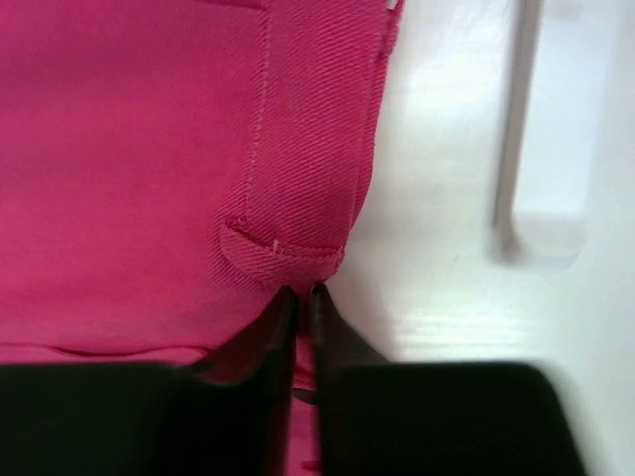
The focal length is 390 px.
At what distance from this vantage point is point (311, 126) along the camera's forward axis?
148 mm

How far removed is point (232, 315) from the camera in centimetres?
17.7

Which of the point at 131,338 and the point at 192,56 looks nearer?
the point at 192,56

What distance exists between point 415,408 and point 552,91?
0.16m

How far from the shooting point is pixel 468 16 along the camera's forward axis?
0.17 meters

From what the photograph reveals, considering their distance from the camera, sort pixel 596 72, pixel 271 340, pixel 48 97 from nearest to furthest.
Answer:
pixel 271 340, pixel 596 72, pixel 48 97

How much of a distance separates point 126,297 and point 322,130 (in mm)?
122

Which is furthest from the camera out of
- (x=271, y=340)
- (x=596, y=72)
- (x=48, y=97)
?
(x=48, y=97)

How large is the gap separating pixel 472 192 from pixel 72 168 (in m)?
0.19

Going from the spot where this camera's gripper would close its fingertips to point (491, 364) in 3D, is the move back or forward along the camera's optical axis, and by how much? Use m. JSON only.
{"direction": "back", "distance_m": 0.115}

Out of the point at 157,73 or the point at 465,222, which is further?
the point at 465,222

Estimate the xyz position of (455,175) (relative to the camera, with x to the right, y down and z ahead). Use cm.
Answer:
(6.4, -3.1, 18.3)

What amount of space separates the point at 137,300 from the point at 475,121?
6.99 inches

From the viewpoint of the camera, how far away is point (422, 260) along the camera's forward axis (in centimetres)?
19.6

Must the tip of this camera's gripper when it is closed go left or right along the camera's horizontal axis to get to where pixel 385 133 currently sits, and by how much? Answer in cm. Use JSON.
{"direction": "right", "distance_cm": 3.6}

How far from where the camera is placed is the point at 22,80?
17.3 cm

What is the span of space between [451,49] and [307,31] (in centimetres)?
6.8

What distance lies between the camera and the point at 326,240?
152 mm

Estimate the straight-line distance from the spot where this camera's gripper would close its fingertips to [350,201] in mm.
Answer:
39

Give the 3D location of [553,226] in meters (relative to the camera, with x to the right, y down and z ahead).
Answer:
(0.098, -0.006, 0.164)

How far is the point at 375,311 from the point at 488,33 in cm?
14.0

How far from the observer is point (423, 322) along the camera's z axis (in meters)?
0.20

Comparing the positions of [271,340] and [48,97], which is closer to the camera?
[271,340]

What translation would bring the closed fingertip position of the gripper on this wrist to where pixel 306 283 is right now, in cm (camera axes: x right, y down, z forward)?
(0.0, -0.3, 0.2)

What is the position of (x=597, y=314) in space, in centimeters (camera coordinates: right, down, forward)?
(13.6, 3.6, 19.0)

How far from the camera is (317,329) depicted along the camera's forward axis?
98mm

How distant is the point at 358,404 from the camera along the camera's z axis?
0.102 feet
